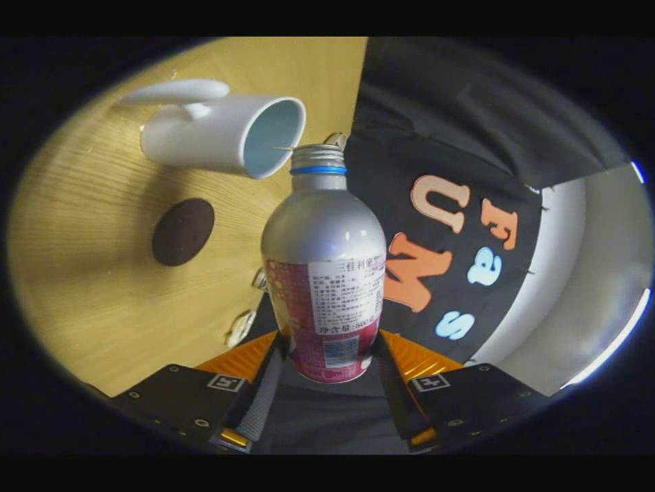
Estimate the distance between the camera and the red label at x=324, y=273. 90 mm
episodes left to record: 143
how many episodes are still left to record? There are 143 episodes left to record.
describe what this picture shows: A fisheye wrist view of a gripper with orange and black fingers at a metal bottle, with a white cup and a dark round patch on a wood surface to the left and colourful letters on black cloth to the right.
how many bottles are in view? There is one bottle in view.
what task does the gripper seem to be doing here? It seems to be holding a bottle upright near a tilted white cup, possibly to pour from it.
